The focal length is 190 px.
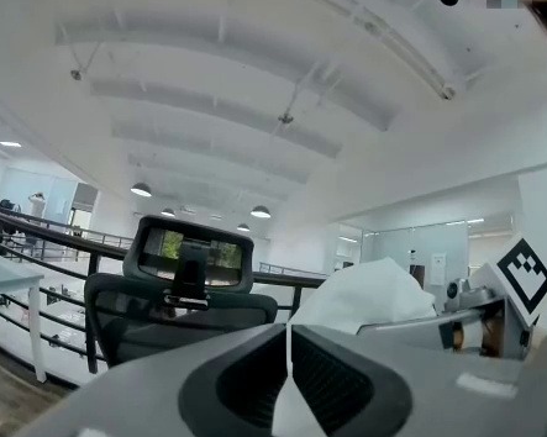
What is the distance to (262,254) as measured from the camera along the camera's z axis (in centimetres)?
601.6

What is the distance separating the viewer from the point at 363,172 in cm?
305.9

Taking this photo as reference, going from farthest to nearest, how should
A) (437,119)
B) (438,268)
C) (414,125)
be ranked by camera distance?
(438,268) → (414,125) → (437,119)

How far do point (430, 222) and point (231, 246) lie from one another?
454.0 centimetres

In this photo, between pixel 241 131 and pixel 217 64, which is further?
pixel 241 131

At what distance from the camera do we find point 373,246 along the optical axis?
178.91 inches

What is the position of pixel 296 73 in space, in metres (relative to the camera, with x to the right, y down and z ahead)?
(0.289, -2.002, 2.214)

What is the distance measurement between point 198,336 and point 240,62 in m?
2.903

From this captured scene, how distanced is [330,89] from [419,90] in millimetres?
1247

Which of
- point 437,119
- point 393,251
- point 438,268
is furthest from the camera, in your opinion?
point 393,251

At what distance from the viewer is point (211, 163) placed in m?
4.518

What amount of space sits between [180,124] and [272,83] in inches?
85.13

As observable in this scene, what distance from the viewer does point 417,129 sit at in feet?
6.841

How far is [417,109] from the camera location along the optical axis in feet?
6.847

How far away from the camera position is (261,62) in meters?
2.117

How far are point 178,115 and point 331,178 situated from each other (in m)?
3.448

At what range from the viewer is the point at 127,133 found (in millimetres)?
3631

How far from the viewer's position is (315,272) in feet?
13.267

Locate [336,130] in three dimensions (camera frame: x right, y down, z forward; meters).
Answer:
(1.143, -1.658, 3.191)

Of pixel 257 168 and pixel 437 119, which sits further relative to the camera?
pixel 257 168

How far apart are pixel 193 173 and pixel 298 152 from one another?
2.812 m

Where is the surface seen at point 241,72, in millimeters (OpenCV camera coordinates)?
(-499, -2162, 2384)

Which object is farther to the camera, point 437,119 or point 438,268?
point 438,268
